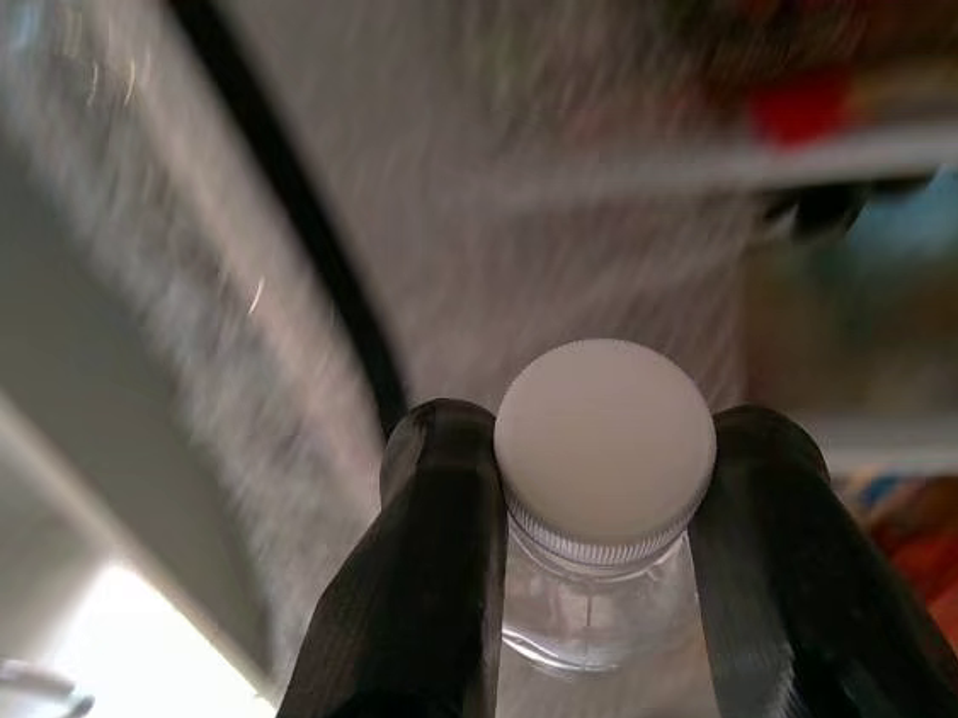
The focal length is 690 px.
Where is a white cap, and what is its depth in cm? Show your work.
Position in the image: (603, 426)
Endpoints: (551, 550), (651, 350)
Size in pixels = sqrt((651 - 551)^2 + (550 - 350)^2) = 224 px
Real size ≈ 2.9 cm
Depth = focal length * real size / size in pixels = 690 * 2.9 / 224 = 8.9 cm
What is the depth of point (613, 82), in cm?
20.7
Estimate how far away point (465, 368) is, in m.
0.191
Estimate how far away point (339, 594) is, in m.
0.065
